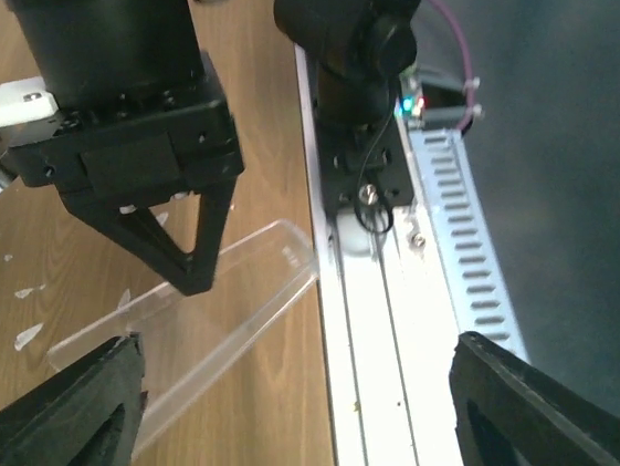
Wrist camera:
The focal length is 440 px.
If you want to line up with the metal rail seen at (381,311), is it a left or a right move?
Answer: Right.
Distance the end effector must still advance to draw level with the metal rail seen at (381,311)?
Answer: Approx. 166 mm.
